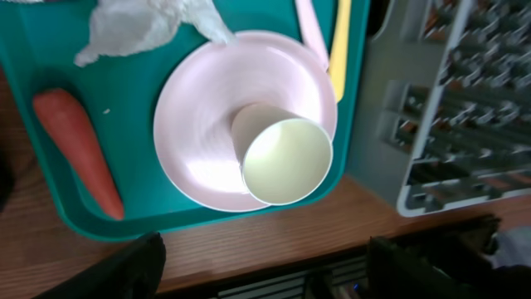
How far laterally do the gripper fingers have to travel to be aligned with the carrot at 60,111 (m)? left: 0.155 metres
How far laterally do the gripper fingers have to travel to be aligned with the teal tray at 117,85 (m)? left: 0.127 metres
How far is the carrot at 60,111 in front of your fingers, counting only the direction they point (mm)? roughly 122 millimetres
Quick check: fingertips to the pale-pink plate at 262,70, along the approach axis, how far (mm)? roughly 197 millimetres
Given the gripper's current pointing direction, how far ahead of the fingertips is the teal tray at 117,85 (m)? roughly 0.159 metres
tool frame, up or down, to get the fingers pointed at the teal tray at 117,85 up
